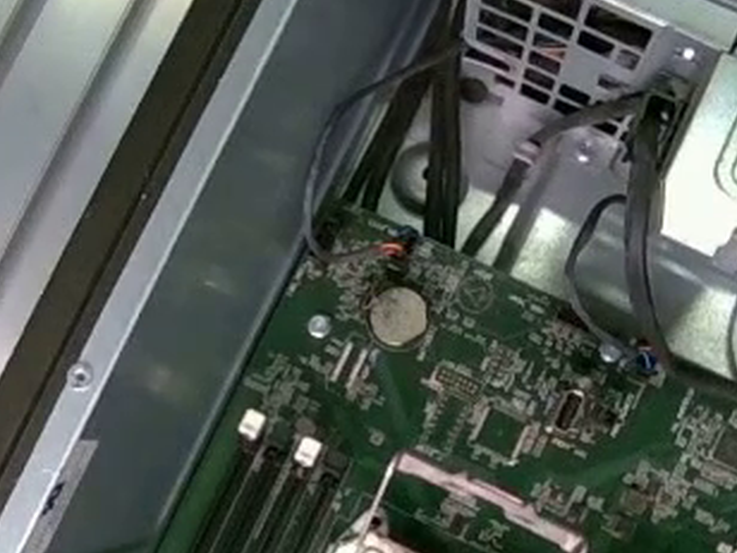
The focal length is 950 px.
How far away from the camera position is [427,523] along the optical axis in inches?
12.40

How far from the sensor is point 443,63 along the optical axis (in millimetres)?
345

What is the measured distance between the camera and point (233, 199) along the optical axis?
241 millimetres

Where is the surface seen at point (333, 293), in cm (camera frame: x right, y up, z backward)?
(-1.2, -0.6, -33.2)

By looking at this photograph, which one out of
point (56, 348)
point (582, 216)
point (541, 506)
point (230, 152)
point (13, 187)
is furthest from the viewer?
point (13, 187)

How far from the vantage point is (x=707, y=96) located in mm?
253

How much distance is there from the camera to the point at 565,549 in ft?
1.017

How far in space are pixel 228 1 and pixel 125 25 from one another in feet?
0.671

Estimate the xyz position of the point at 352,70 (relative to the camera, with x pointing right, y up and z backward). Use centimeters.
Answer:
(-0.4, 6.2, -30.0)

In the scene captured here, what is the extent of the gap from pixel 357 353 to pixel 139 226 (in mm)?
152

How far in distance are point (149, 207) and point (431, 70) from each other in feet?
0.633

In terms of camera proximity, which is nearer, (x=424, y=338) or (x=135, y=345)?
(x=135, y=345)

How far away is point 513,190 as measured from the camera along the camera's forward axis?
35.0cm

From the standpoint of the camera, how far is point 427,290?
13.00 inches

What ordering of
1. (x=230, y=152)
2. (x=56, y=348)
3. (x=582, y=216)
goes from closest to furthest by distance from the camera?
(x=56, y=348), (x=230, y=152), (x=582, y=216)

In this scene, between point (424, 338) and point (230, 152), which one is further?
point (424, 338)

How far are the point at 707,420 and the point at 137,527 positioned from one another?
192mm

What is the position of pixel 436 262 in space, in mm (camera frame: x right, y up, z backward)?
(24, 4, -332)

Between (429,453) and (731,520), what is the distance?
0.345ft

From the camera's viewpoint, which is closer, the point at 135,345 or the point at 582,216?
the point at 135,345

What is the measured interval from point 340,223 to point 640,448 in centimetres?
12.9

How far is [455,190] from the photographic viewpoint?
13.62 inches

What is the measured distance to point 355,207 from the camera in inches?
13.28
